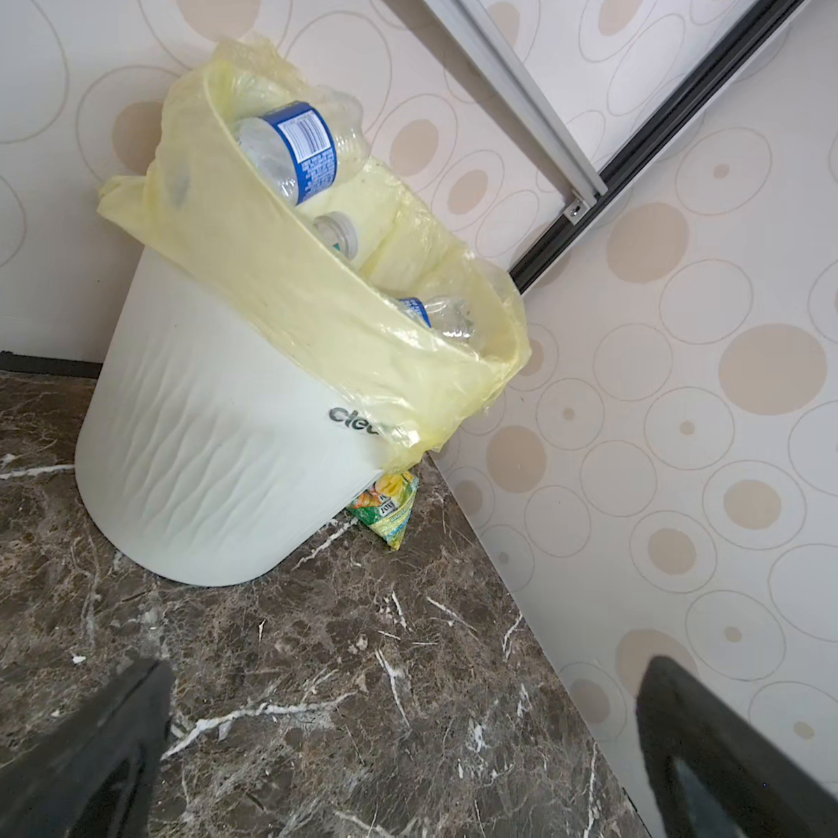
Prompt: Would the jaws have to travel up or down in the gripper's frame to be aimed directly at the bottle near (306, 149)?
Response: up

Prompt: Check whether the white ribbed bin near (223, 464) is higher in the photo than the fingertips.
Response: yes

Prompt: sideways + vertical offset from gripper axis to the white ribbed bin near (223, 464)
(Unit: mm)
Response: left: 111 millimetres, then down: 70 millimetres

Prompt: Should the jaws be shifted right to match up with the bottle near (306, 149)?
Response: no

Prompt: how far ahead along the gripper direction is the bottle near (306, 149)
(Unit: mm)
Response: 307 millimetres

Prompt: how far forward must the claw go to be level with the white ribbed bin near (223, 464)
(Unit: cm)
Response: 19.5 centimetres

